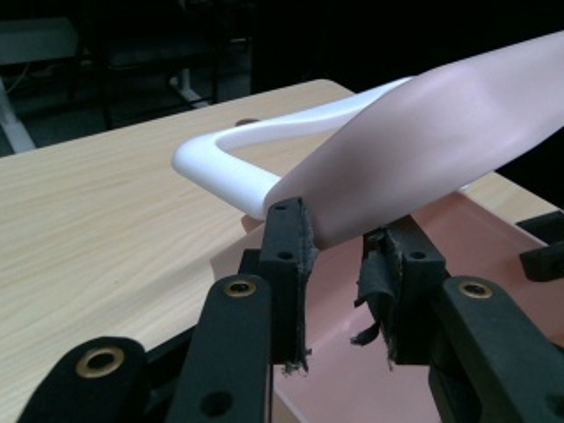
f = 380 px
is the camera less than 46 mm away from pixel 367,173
No
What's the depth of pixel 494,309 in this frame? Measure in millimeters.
Roughly 63 mm
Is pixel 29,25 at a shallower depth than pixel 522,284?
No
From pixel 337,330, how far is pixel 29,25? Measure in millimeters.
Roughly 1692 mm
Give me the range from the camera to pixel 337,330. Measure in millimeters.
Roughly 338 mm
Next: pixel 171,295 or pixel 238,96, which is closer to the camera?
Pixel 171,295
